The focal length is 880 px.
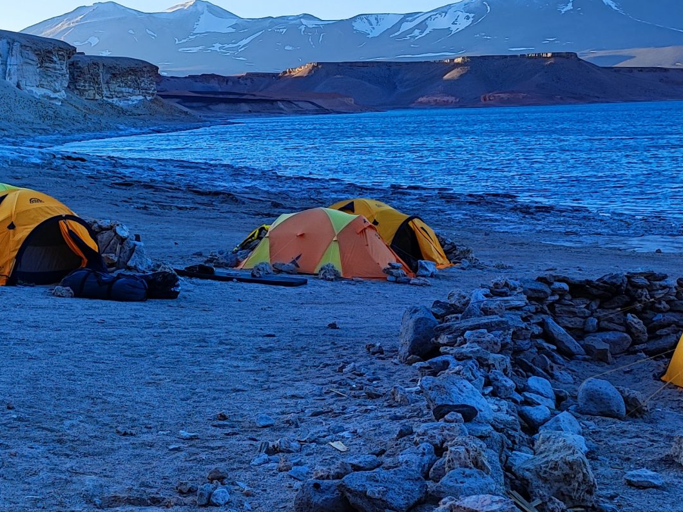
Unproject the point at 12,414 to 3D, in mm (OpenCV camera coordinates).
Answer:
(-2459, 1186, 6474)

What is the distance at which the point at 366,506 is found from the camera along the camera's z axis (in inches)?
195

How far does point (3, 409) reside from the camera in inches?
259

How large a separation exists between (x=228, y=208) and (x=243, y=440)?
2418 centimetres

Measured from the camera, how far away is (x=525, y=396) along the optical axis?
23.8ft

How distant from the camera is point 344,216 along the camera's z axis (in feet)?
53.3

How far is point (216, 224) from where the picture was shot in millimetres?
25336

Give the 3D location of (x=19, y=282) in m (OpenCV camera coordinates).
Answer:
(-4.84, 0.42, 12.85)

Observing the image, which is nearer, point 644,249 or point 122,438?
point 122,438

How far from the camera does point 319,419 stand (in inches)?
266

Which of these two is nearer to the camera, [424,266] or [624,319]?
[624,319]

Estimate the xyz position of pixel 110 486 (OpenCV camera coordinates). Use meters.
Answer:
(-1.38, 1.36, 5.28)

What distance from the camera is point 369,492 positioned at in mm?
4963

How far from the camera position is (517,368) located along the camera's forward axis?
8.22 meters

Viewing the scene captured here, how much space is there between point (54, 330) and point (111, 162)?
38100 millimetres

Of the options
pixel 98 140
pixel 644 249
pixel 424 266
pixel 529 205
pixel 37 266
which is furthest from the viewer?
pixel 98 140

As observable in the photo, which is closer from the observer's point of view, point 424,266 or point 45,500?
point 45,500

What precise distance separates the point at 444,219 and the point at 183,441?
2419cm

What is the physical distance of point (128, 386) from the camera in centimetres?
745

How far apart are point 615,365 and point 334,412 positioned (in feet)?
12.1

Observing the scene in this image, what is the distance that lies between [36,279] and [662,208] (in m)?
26.1

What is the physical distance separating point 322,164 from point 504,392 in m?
47.4

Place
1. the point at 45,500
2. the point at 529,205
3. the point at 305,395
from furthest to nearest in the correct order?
the point at 529,205, the point at 305,395, the point at 45,500
